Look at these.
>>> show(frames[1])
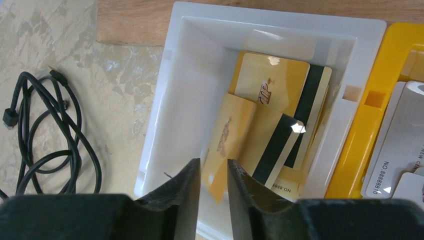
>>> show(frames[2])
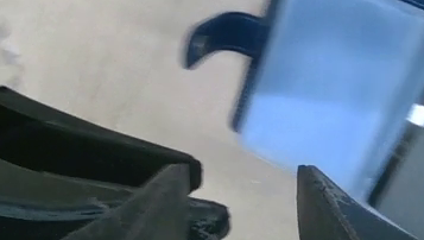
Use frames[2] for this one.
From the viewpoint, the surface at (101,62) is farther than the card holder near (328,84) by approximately 10.3 centimeters.
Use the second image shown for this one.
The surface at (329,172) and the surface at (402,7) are 8.4 centimeters apart.
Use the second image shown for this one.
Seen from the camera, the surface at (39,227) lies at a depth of 13.3 centimeters.
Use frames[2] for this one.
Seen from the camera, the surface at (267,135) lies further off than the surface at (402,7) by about 4.8 centimeters.
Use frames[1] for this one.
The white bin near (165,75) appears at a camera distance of 14.4 centimeters.
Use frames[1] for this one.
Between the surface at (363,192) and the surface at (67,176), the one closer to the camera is the surface at (363,192).
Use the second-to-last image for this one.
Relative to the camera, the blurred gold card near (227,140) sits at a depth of 19.4 centimeters.
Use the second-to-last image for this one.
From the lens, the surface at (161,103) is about 14.7 centimeters away.
